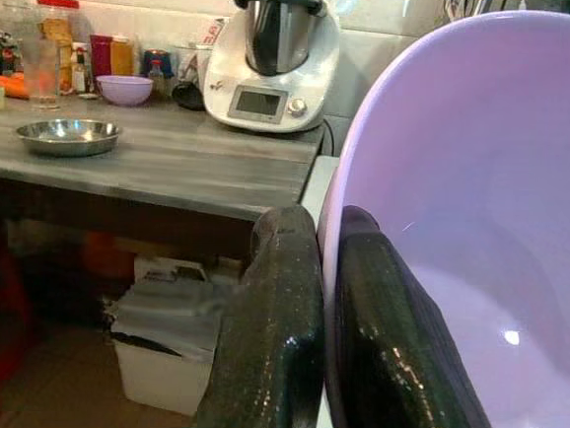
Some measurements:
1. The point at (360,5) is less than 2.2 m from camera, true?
yes
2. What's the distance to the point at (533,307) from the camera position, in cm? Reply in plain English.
The distance from the camera to the point at (533,307) is 13 cm.
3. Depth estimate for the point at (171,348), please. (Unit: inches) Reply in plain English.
The range from the camera to the point at (171,348) is 36 in.
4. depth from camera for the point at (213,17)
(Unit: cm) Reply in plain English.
In this image, the depth of the point at (213,17) is roughly 108 cm.
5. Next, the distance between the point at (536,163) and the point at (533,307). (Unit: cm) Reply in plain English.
The Euclidean distance from the point at (536,163) to the point at (533,307) measures 5 cm.
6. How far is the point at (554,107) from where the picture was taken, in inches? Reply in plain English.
The point at (554,107) has a depth from the camera of 5 in.
